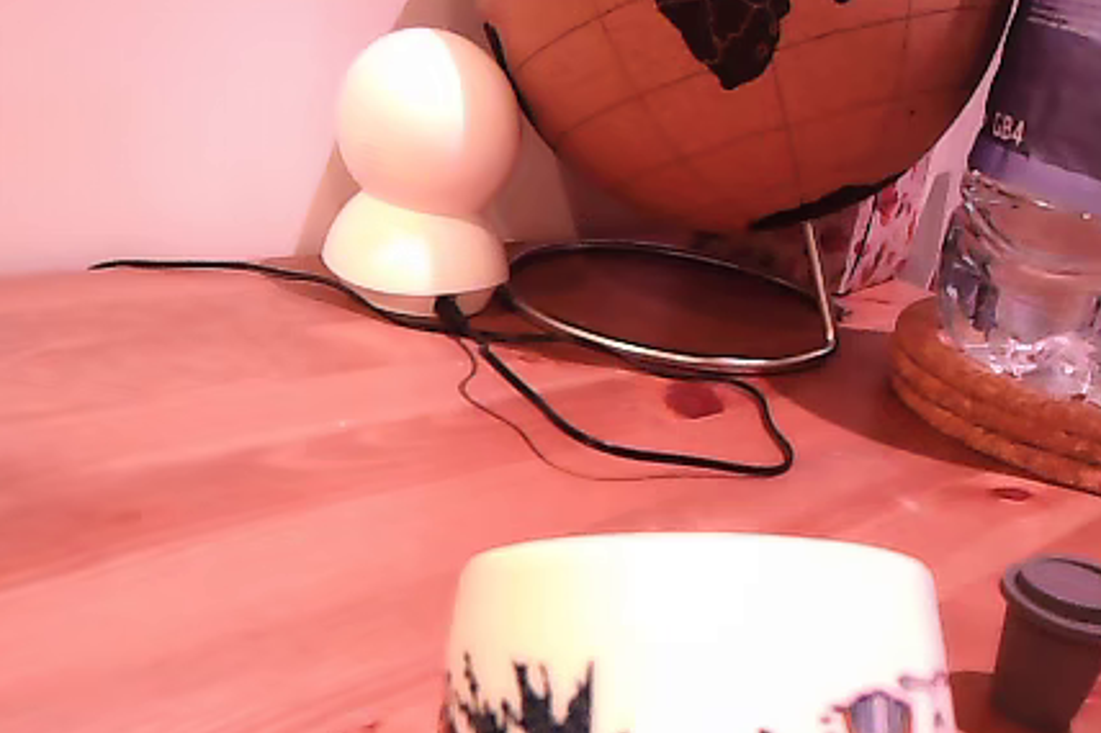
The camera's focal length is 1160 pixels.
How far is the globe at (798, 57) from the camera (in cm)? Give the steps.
Real span ≈ 20.3 cm
Opposite edges: (500, 57), (989, 57)
Span in pixels = 989 - 500 = 489 px
Distance = focal length × real span / span in pixels = 1160 × 20.3 / 489 = 48.2 cm
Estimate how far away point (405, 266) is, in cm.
50.0
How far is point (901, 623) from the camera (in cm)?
14.4
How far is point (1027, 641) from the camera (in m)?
0.303
